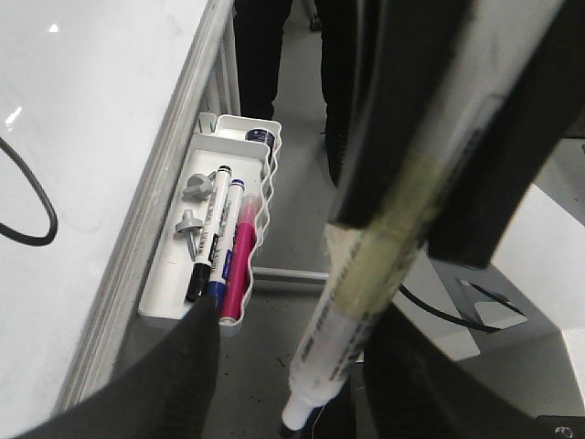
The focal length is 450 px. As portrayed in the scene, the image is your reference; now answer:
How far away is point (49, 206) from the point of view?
19.8cm

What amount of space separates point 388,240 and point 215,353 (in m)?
0.051

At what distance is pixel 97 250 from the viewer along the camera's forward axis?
0.210 meters

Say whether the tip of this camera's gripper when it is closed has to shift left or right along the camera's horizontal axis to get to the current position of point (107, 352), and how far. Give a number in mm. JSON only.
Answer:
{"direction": "left", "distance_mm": 79}

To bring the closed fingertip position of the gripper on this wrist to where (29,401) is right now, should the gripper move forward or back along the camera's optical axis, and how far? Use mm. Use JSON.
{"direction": "forward", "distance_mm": 54}

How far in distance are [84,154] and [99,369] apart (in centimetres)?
9.9

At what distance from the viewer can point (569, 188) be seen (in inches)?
56.14

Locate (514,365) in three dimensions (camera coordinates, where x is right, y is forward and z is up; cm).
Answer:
(21.6, 44.4, -16.0)

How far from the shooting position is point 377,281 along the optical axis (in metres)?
0.095

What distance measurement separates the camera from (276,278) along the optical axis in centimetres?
106.9

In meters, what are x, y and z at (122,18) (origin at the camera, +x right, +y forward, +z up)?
(-0.099, 0.266, 0.106)

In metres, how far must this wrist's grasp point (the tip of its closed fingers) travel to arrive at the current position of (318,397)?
0.020

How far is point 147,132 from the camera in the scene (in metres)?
0.255

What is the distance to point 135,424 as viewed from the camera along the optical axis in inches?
2.43

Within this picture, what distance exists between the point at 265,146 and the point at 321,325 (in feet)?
1.190

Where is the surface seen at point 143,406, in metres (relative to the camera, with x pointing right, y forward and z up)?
(-0.022, 0.067, -0.030)

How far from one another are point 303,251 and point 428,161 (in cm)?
110.5

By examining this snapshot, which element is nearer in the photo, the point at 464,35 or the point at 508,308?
the point at 464,35

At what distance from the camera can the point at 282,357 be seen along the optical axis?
1.034 metres

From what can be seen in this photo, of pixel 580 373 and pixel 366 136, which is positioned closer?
pixel 366 136

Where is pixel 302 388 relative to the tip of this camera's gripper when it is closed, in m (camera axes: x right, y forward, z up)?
(0.003, 0.005, -0.017)

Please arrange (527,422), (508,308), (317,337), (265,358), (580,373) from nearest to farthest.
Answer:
(527,422) < (317,337) < (580,373) < (508,308) < (265,358)

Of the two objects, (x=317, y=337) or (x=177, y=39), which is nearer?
(x=317, y=337)

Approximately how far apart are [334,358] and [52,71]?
0.635 feet

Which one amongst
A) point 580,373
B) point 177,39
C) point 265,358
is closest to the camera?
point 177,39

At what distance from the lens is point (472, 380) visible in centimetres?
7.8

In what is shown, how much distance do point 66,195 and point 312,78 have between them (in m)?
1.467
